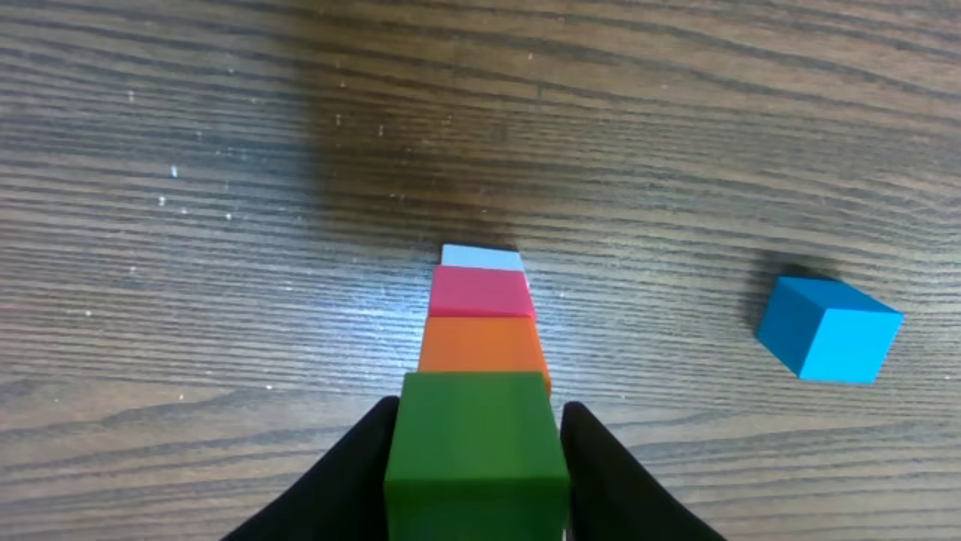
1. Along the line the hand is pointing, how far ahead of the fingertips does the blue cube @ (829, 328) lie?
0.055 metres.
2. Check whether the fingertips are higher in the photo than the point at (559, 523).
Yes.
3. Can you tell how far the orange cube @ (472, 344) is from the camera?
0.105 metres.
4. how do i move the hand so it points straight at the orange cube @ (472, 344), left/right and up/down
Left by 0.002 metres and up by 0.011 metres.
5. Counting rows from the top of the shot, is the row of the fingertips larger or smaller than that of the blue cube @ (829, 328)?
Larger.
